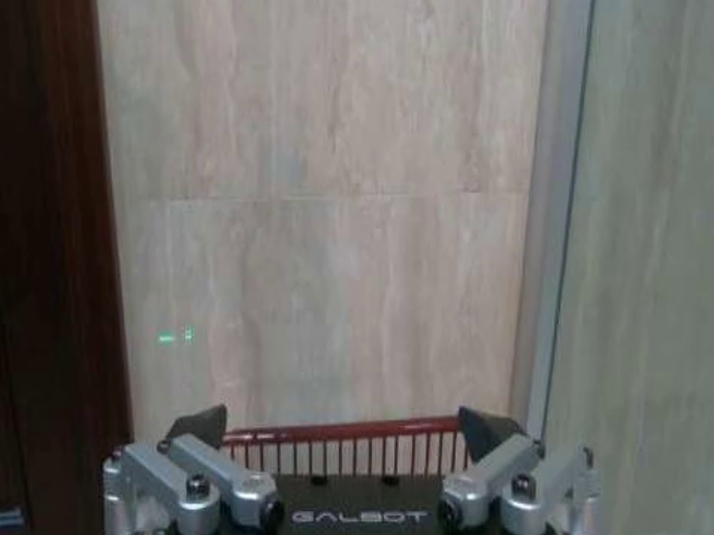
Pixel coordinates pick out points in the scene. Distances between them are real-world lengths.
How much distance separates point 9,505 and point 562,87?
2.724 feet

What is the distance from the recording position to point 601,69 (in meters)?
0.55

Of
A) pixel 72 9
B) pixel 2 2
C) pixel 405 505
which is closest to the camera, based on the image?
pixel 405 505

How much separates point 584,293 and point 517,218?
0.11 m

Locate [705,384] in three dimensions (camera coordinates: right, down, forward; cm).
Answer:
(45.7, 11.6, 67.3)

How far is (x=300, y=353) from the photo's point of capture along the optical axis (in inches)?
22.87

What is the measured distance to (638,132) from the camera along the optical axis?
58.8 centimetres

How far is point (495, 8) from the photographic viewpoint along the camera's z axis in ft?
1.77

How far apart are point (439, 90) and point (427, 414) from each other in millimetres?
300

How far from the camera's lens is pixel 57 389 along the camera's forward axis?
0.63 m

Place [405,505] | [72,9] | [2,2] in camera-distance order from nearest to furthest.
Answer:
1. [405,505]
2. [72,9]
3. [2,2]

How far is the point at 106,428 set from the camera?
537 millimetres

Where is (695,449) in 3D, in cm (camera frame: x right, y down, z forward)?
(45.5, 18.4, 68.9)

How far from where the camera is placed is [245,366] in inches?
22.53

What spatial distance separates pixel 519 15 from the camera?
54.7 cm

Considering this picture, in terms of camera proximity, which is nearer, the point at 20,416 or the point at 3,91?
the point at 3,91

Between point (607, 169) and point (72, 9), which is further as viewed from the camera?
point (607, 169)

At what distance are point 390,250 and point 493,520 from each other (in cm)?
44.8

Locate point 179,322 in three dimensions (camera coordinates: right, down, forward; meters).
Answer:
(-0.206, 0.047, 0.547)

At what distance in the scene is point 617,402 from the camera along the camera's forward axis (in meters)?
0.66

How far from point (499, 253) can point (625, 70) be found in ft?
0.67

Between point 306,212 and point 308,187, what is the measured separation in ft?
0.07

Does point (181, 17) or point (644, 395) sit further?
point (644, 395)
